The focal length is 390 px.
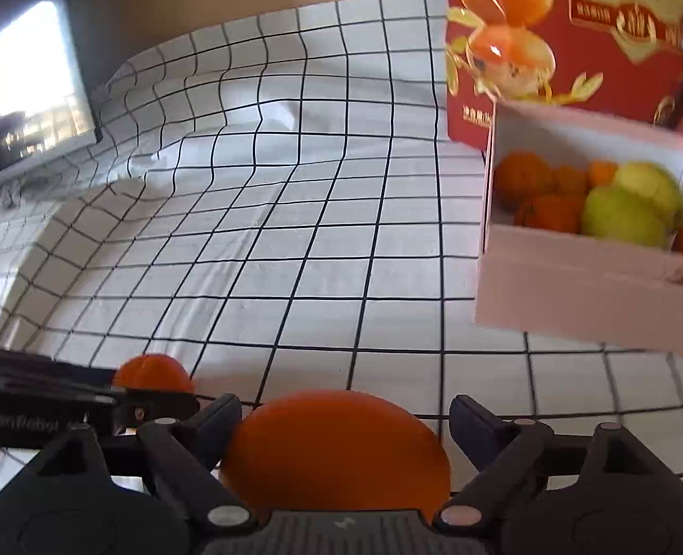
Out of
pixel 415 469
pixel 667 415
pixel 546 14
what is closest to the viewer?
pixel 415 469

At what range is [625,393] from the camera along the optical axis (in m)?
0.161

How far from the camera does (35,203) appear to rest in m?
0.382

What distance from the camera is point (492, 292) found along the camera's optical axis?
193mm

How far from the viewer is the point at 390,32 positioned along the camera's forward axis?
0.373m

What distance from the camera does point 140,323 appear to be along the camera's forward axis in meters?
0.261

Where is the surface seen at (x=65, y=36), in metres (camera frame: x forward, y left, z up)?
(0.286, 0.295, 0.267)

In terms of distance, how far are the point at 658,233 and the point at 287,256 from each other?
252 mm

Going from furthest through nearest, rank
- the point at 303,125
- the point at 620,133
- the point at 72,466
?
the point at 303,125, the point at 620,133, the point at 72,466

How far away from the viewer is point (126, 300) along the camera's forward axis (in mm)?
284

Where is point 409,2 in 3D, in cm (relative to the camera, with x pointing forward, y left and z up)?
(34.5, -7.2, 29.7)

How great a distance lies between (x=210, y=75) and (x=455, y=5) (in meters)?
0.281

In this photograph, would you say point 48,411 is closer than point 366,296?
Yes

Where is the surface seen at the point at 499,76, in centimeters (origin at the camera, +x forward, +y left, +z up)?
(30.4, -14.1, 18.4)

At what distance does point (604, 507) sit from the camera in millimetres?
46

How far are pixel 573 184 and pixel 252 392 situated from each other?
272 mm

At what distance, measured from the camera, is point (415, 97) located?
391 mm

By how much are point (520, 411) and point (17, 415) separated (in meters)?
0.210

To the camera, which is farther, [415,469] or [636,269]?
[636,269]

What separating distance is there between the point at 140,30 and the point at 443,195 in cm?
45.0

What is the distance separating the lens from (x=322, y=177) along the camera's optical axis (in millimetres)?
372

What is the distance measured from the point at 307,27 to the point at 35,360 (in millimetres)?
417

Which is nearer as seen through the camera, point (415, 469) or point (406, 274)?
point (415, 469)
